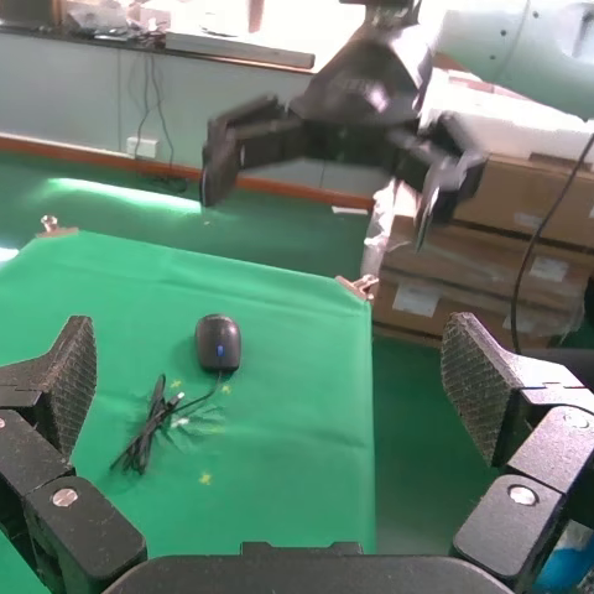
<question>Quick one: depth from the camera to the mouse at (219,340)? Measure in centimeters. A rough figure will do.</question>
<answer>Estimated at 55 cm.</answer>
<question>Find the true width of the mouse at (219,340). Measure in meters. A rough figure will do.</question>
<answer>Around 0.05 m, I'd say.</answer>
